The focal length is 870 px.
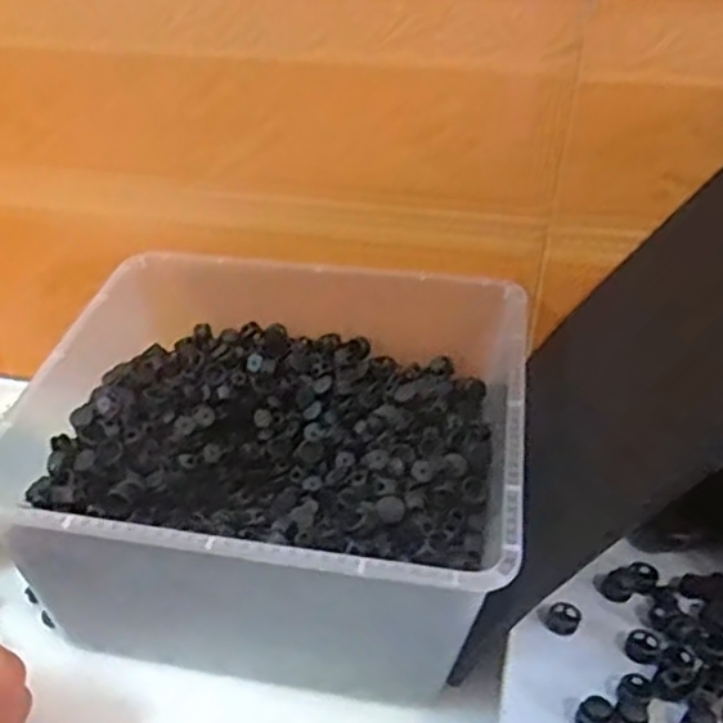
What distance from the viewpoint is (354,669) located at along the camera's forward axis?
0.496m

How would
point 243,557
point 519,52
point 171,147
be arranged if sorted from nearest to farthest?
point 243,557
point 519,52
point 171,147

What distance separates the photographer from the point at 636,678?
1.510 feet

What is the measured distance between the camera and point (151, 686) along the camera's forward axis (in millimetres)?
510

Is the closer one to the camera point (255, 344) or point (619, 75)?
point (619, 75)

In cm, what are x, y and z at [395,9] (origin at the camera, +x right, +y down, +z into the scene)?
(1.9, -21.5, 57.4)

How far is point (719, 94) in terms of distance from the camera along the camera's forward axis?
1.891 feet

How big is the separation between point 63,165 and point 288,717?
0.438 metres

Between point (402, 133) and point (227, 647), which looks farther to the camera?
point (402, 133)

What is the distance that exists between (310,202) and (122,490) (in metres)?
0.258

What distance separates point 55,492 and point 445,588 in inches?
9.51

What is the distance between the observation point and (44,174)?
26.64 inches

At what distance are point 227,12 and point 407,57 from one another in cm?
11.9

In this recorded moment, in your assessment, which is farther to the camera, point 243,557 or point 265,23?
point 265,23

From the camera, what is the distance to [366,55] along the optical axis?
0.591m

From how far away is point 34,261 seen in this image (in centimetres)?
73.0

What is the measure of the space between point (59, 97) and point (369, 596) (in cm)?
43.0

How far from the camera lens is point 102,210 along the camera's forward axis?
684 mm

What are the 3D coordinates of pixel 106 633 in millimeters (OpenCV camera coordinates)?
(-156, 166, 508)

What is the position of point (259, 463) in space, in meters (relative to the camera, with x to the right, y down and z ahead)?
(-0.074, 0.074, 0.618)

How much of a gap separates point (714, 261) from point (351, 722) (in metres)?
0.393

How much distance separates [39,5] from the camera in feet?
1.957

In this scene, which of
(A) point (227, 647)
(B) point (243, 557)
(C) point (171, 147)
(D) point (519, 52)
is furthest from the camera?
(C) point (171, 147)
